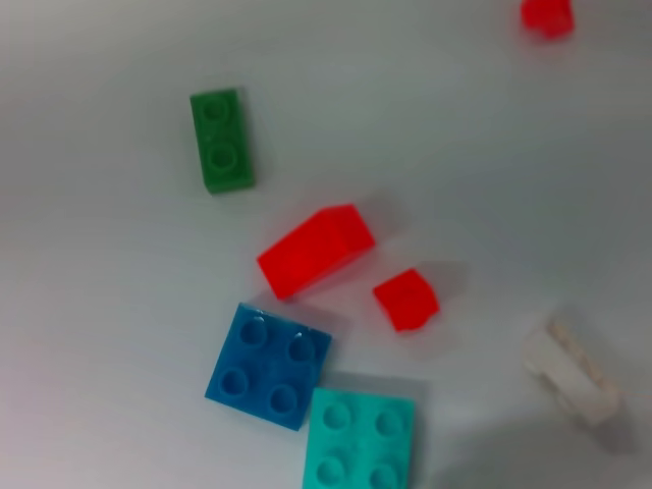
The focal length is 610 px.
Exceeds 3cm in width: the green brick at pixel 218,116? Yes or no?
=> No.
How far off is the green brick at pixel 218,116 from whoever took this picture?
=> 205mm.
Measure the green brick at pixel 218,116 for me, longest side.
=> 33mm.
